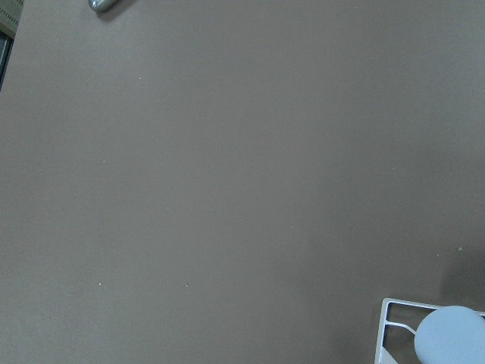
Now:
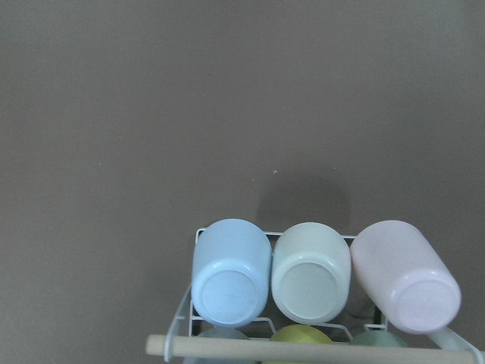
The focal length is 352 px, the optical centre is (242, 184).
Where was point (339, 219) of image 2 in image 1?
out of view
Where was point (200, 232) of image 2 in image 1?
[383, 302]
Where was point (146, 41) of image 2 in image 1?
[343, 115]
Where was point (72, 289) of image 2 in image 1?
[256, 346]
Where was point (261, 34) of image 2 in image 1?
[452, 116]
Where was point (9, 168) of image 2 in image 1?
[205, 224]
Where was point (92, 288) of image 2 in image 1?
[275, 347]
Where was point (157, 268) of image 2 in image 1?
[339, 333]
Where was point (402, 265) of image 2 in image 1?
out of view
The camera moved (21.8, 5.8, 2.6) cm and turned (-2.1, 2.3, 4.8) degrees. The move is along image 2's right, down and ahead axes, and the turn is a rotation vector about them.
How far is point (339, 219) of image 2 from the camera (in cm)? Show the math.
Match in image 1: out of view, so can't triangulate
Depth ≈ 42.5 cm
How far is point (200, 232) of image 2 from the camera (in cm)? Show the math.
Match in image 1: (383, 302)
Lens distortion: small
Without the rotation = (383, 302) rotated by (2.1, -2.3, -4.8) degrees = (374, 275)
Disparity in x = 374 − 200 = 174 px
Pixels from centre = 374 − 242 = 132 px
Depth = (focal length × move right − pixels from centre × move ahead) / disparity = (352 × 21.8 − 132 × 2.6) / 174 = (7673.6 − 343.2) / 174 = 7330.4 / 174 = 42.1 cm
